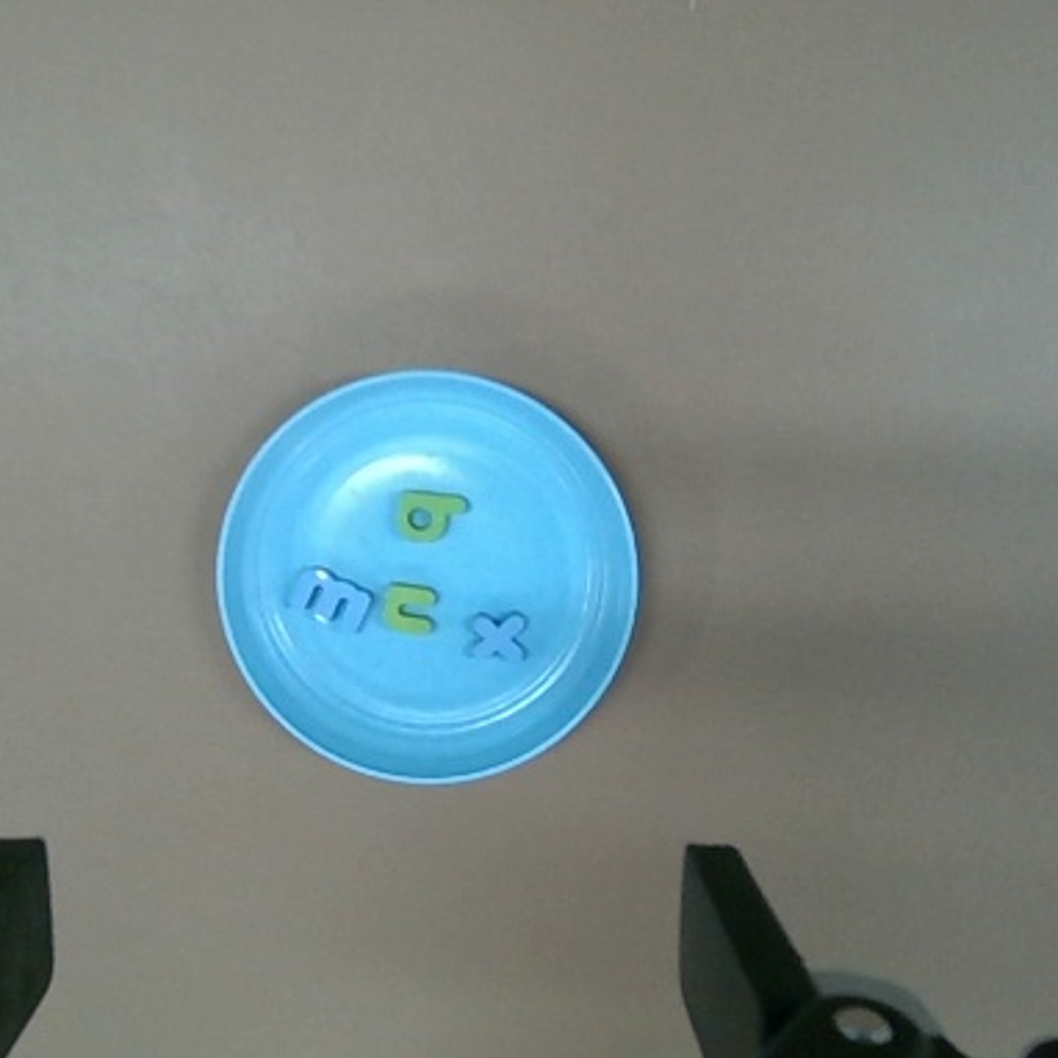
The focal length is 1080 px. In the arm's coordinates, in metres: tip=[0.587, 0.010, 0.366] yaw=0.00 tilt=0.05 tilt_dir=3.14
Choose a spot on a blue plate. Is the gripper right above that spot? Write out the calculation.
Blue plate: at (427, 571)
Going straight down, the gripper lands at: (450, 559)
Gap right in the image: about -0.012 m
Gap up in the image: about -0.006 m
Image right, in the arm's axes = (cos(yaw), sin(yaw)) = (cos(0.00), sin(0.00)) = (1.000, 0.000)
Image up, in the arm's axes = (-sin(yaw), cos(yaw)) = (0.000, 1.000)
Move = gap right * image right + gap up * image up = -0.012 * (1.000, 0.000) + (-0.006) * (0.000, 1.000) = (-0.012, -0.006) m
Goal = tip + move = (0.587, 0.010) + (-0.012, -0.006) = (0.575, 0.004) m
Distance to move = sqrt((-0.012)^2 + (-0.006)^2) = 0.013 m
Lined up (within 0.02 m)? 0.013 < 0.02, so yes
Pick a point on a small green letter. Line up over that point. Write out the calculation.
Small green letter: at (427, 513)
Going straight down, the gripper lands at: (450, 559)
Gap right in the image: about -0.011 m
Gap up in the image: about 0.023 m
Image right, in the arm's axes = (cos(yaw), sin(yaw)) = (cos(0.00), sin(0.00)) = (1.000, 0.000)
Image up, in the arm's axes = (-sin(yaw), cos(yaw)) = (0.000, 1.000)
Move = gap right * image right + gap up * image up = -0.011 * (1.000, 0.000) + 0.023 * (0.000, 1.000) = (-0.011, 0.023) m
Goal = tip + move = (0.587, 0.010) + (-0.011, 0.023) = (0.576, 0.033) m
Distance to move = sqrt((-0.011)^2 + 0.023^2) = 0.025 m
Already lined up (within 0.02 m)? 0.025 >= 0.02, so no
